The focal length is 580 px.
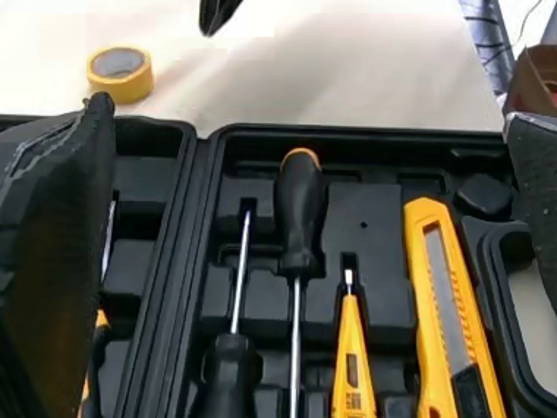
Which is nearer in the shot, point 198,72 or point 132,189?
point 132,189

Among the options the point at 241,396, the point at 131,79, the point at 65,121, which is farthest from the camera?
the point at 131,79

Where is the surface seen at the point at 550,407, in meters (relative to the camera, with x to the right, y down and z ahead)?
(0.096, 0.070, 0.207)

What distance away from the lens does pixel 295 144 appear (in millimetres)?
298

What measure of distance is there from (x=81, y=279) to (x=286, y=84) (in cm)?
32.7

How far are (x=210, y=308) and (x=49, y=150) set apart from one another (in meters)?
0.173

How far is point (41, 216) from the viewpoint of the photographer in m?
0.064

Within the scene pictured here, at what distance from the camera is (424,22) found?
456mm

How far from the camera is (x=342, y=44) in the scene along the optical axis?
0.430 m

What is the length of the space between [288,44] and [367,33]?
66 millimetres

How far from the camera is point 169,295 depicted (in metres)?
0.235

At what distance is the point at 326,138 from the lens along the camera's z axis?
296 mm

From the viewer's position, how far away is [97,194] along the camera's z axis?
83 millimetres

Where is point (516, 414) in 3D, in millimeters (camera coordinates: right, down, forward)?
(85, 73, 208)

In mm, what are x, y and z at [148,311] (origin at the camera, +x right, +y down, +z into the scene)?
(-52, 41, 231)

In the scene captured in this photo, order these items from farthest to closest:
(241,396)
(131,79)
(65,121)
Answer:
(131,79) > (241,396) > (65,121)

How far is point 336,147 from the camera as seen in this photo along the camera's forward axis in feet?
0.980

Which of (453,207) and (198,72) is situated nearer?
(453,207)

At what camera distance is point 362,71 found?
1.324 feet

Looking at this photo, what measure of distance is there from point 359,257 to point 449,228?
0.045 m

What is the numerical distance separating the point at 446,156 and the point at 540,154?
8.57 inches

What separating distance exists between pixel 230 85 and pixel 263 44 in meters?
0.060

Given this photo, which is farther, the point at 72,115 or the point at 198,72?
the point at 198,72
